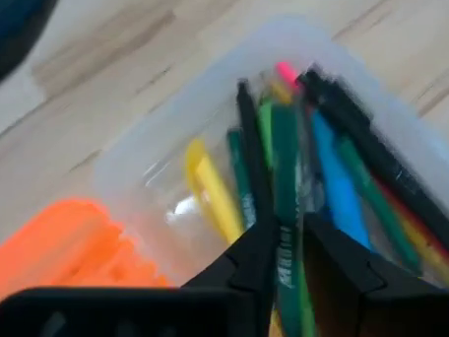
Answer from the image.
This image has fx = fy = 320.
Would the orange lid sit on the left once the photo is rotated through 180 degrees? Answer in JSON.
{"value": "no"}
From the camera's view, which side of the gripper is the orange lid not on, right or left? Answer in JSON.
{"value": "right"}
